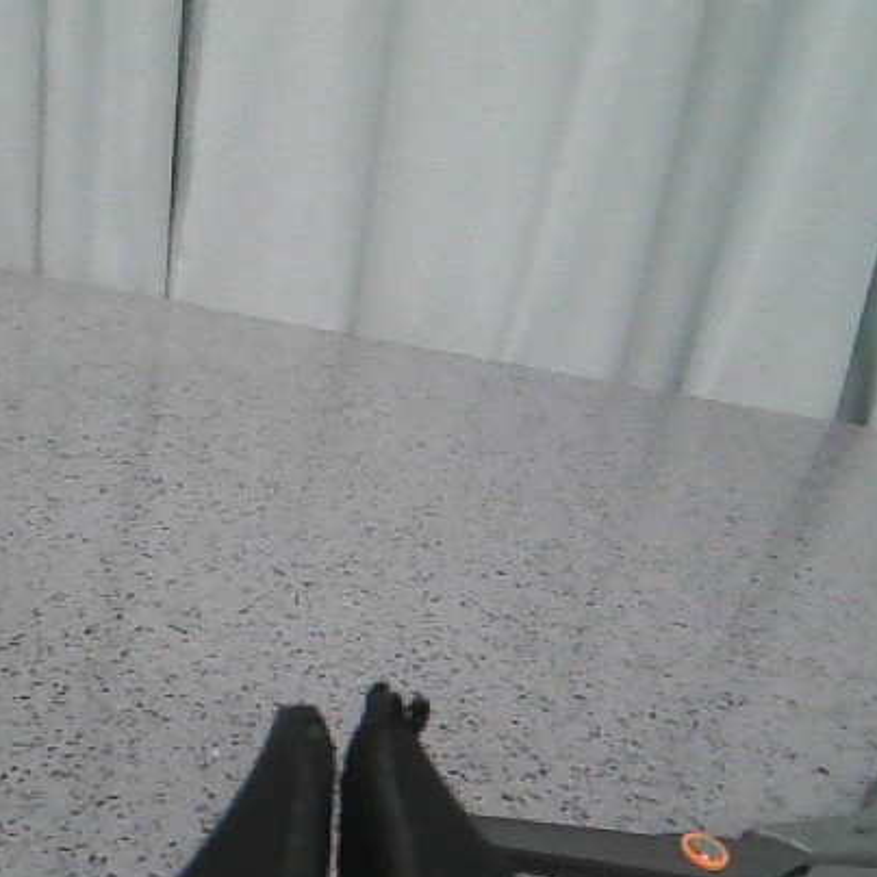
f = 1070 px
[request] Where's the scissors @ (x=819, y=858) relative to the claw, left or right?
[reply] Right, that's it.
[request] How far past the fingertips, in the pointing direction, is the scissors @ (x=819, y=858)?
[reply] Roughly 10.3 cm ahead of the tips.
